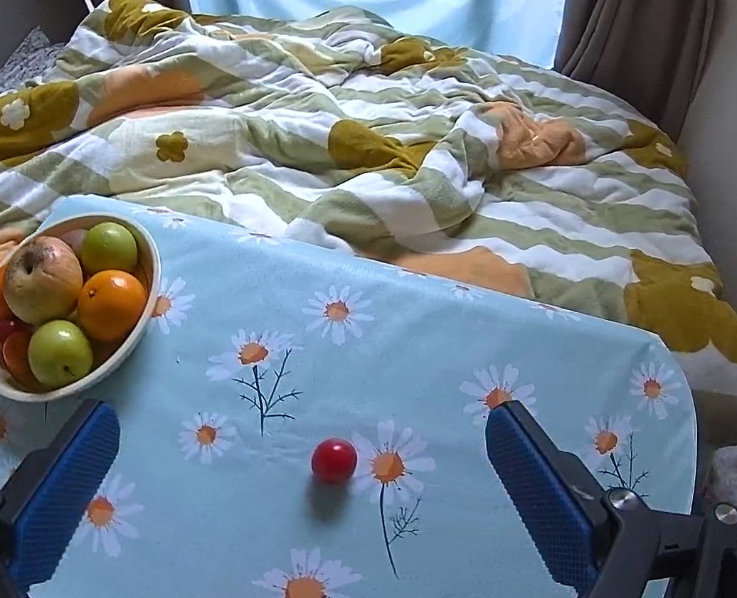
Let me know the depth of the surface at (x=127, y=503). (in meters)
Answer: It's roughly 0.247 m from the lens.
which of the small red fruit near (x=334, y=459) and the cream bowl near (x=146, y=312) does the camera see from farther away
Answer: The cream bowl lies farther out.
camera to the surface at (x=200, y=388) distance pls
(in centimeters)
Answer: The surface at (x=200, y=388) sits about 30.5 cm away.
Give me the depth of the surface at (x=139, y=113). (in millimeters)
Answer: That's 750 mm.
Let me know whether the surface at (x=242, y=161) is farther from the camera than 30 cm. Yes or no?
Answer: yes
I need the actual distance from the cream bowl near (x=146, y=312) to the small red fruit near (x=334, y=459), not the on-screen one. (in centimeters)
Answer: About 17.6 cm, straight-line.
